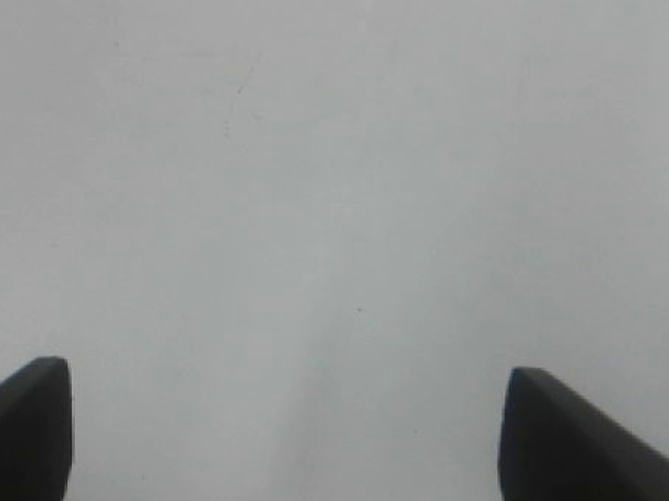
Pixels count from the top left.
the surface at [383, 431] depth from viewpoint - 303 mm.
measured depth of the surface at [603, 28] - 342 mm.
the surface at [446, 65]–the surface at [228, 465] distance - 196 mm.
d(the surface at [371, 478], the surface at [283, 205]) - 117 mm.
depth to the surface at [371, 478] - 301 mm.
